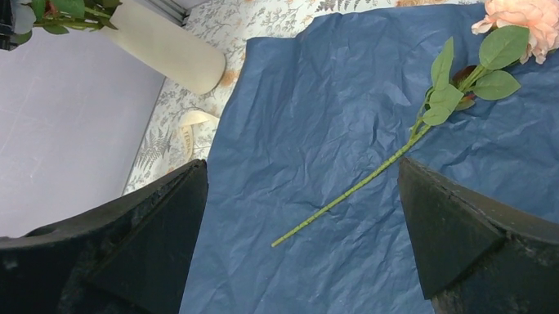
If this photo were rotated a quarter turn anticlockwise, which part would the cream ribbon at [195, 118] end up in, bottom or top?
bottom
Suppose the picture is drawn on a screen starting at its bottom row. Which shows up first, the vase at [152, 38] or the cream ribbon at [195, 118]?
the cream ribbon
